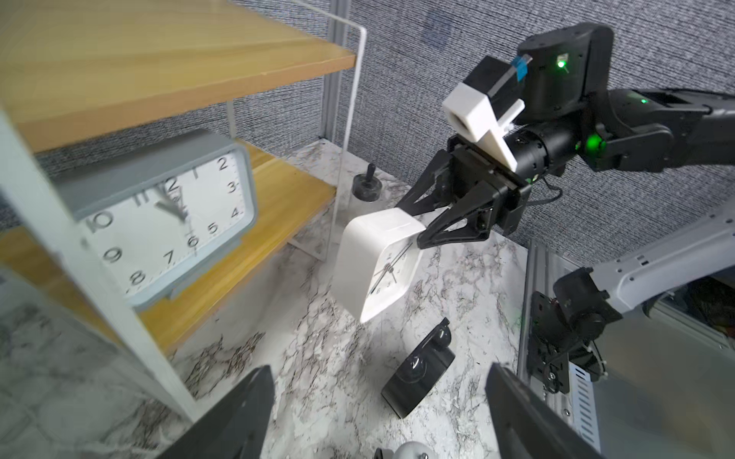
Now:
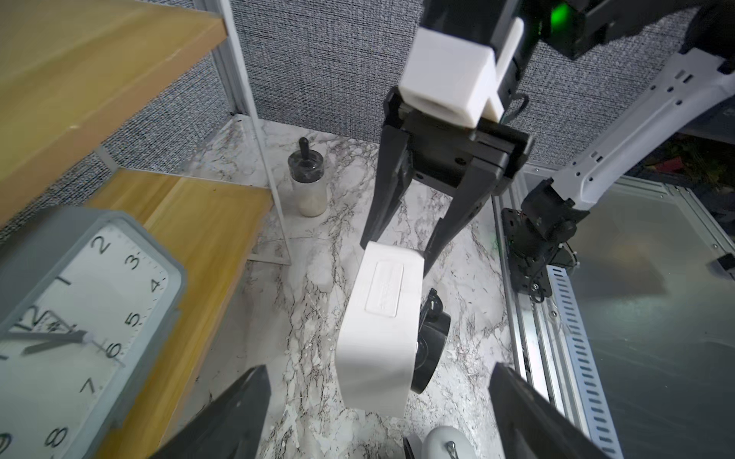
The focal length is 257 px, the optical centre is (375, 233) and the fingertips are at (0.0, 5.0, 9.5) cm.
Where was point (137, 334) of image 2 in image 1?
[210, 240]
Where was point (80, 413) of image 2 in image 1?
[155, 272]
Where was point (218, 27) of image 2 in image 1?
[351, 59]
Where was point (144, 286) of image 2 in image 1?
[229, 209]
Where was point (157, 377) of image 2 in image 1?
[205, 281]
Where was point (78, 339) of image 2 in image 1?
[183, 217]
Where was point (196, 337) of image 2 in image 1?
[244, 264]
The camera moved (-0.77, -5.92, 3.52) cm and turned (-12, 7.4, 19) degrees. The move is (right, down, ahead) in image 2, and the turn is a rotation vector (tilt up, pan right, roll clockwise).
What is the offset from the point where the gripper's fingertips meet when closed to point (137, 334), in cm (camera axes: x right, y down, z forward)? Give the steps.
In image 1: (210, 240)
Lens distortion: small, but non-square pixels can throw off triangulation
Depth by eye ≈ 20.3 cm
Right of the camera ≈ -19.0 cm
Down from the camera ≈ 7.5 cm
Offset = (right, down, depth) − fingertips = (-19.0, 7.5, 20.3) − (0.0, 5.0, 9.5) = (-19.0, 2.5, 10.8) cm
Between the fingers? no
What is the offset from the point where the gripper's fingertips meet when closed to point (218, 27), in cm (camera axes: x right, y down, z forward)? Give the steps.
In image 1: (351, 59)
Lens distortion: small, but non-square pixels can throw off triangulation
Depth by eye ≈ 18.9 cm
Right of the camera ≈ -11.6 cm
Down from the camera ≈ -14.3 cm
Offset = (right, down, depth) − fingertips = (-11.6, -14.3, 18.9) − (0.0, 5.0, 9.5) = (-11.6, -19.3, 9.4) cm
Between the fingers? no
